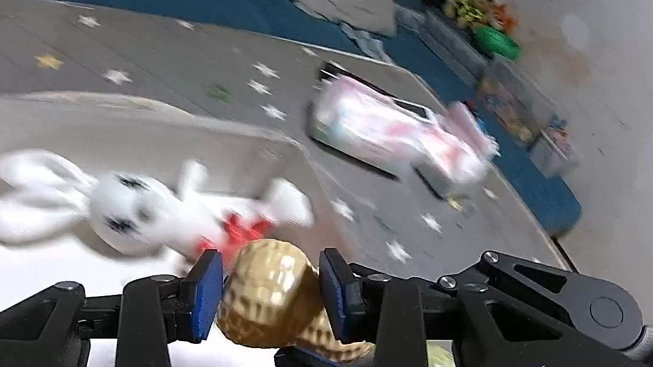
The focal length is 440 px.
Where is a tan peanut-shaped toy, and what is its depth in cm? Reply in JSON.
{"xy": [270, 305], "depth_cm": 15.0}
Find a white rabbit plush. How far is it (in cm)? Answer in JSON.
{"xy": [133, 212], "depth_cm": 25.9}
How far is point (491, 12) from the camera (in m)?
2.153
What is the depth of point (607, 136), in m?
1.640
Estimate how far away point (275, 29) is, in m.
1.576
